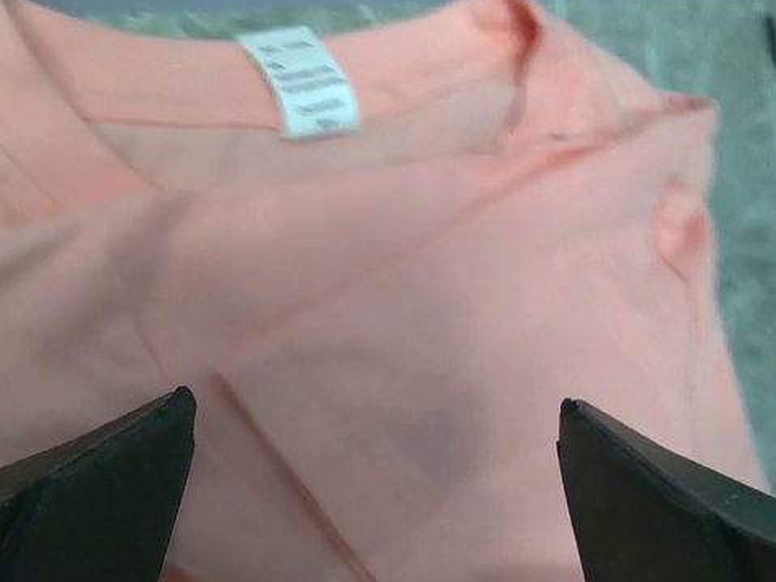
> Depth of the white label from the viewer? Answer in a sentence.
The depth of the white label is 192 millimeters.
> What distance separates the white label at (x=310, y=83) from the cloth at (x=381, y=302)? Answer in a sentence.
The distance from the white label at (x=310, y=83) to the cloth at (x=381, y=302) is 71 millimeters.
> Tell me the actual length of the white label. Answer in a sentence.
Measured end to end, the white label is approximately 34 millimeters.
